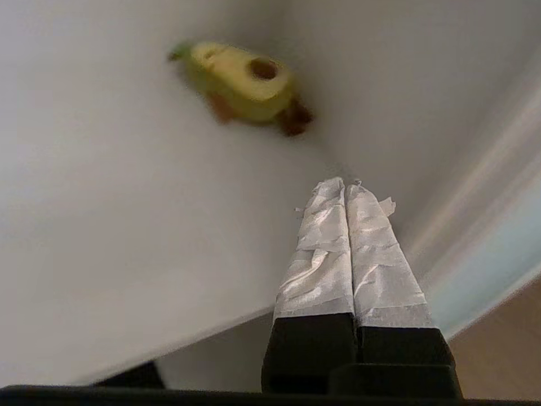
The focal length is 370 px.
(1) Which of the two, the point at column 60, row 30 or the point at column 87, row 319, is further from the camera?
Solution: point at column 60, row 30
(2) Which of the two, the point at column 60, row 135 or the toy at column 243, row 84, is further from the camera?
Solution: toy at column 243, row 84
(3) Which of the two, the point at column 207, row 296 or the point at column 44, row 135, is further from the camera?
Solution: point at column 44, row 135
